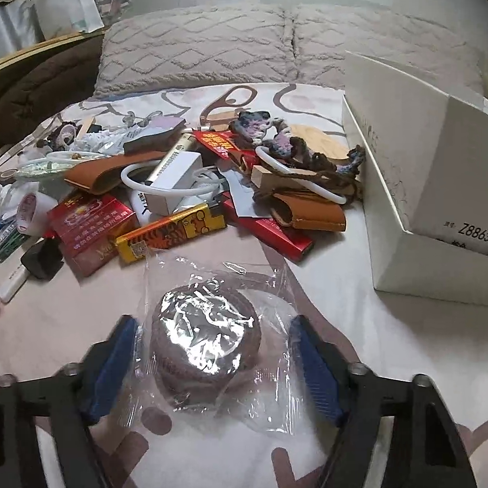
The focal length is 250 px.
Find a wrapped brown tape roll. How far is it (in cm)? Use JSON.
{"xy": [206, 343], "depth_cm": 9.2}
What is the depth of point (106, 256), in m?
0.165
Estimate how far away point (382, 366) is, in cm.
9.1
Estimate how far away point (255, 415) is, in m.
0.088
